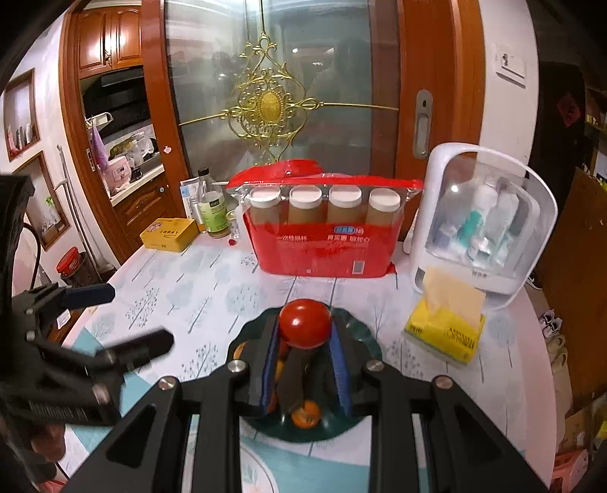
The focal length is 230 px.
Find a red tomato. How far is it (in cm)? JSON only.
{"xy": [304, 321], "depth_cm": 10.8}
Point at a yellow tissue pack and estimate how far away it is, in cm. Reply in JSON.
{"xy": [447, 319], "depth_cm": 30.5}
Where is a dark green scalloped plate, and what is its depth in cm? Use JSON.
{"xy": [277, 425], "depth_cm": 25.7}
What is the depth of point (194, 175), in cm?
63.8
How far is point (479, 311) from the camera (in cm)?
30.8
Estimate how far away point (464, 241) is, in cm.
37.4
